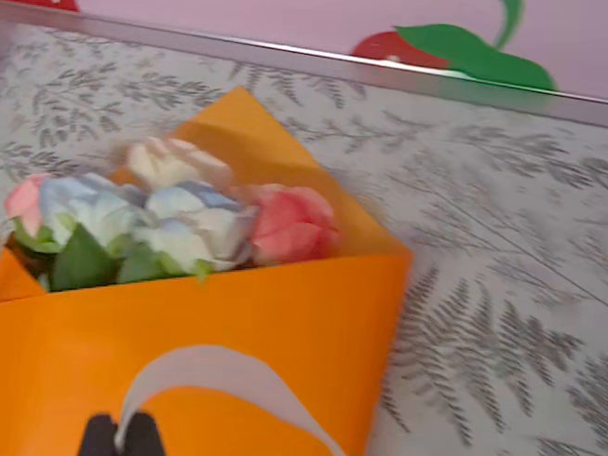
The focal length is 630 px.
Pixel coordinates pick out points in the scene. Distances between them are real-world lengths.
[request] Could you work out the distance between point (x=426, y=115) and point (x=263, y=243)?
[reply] About 17.6 centimetres.
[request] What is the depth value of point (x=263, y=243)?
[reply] About 41.6 centimetres.
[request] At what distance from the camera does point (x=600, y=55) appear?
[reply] About 50.2 centimetres.
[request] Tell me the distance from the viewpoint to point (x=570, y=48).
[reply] About 50.4 centimetres.
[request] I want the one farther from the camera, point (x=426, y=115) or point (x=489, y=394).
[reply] Point (x=426, y=115).
